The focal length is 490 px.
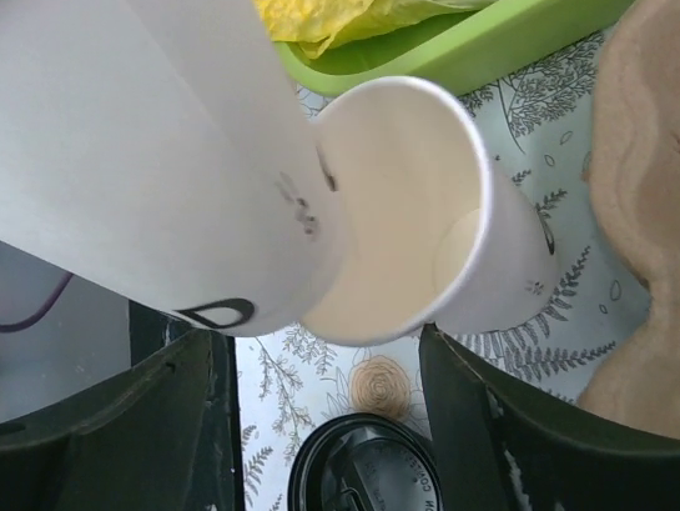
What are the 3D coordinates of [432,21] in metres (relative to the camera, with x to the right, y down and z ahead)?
(0.047, -0.120, 0.259)

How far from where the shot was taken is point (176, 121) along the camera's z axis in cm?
7.2

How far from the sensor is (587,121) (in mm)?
231

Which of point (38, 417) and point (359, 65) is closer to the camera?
point (38, 417)

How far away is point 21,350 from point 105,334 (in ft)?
0.626

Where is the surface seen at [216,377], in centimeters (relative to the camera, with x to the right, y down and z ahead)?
(-9.2, 9.1, 35.7)

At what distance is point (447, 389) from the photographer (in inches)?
4.75

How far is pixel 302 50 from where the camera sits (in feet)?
0.781

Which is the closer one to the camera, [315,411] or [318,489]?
[318,489]

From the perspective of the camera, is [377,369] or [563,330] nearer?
[563,330]

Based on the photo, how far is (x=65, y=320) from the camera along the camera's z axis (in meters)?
0.495

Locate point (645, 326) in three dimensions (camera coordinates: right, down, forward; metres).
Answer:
(0.091, 0.021, 0.147)

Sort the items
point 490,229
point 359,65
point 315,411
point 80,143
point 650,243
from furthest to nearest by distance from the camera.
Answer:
point 315,411, point 359,65, point 650,243, point 490,229, point 80,143

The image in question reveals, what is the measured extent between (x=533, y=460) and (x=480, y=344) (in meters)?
0.178

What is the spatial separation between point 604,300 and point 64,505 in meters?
0.217

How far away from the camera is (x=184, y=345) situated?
12.4 cm

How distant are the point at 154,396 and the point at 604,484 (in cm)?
8.0

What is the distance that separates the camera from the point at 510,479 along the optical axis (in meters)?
0.080

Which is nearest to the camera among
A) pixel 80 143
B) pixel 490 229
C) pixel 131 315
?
pixel 80 143

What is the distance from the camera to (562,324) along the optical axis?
0.738 ft

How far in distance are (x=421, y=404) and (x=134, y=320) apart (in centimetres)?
27.7

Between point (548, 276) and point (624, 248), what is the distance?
0.203 feet

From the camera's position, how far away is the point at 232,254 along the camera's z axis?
9.3 cm
